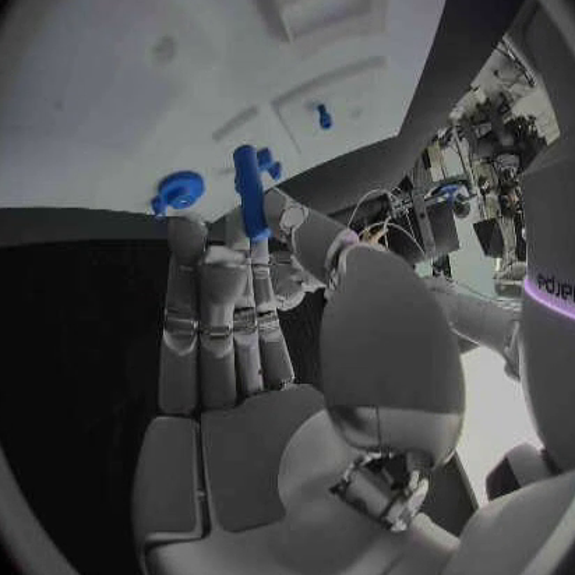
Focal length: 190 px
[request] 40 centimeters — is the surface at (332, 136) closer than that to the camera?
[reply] yes
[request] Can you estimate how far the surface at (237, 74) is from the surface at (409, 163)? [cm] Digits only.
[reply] 46.5
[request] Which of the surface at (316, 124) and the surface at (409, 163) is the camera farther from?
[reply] surface at (409, 163)
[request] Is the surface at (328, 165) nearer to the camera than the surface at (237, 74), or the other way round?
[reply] surface at (237, 74)
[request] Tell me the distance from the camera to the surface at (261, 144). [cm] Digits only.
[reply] 19.5
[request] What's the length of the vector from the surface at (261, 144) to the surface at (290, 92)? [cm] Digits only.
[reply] 6.9
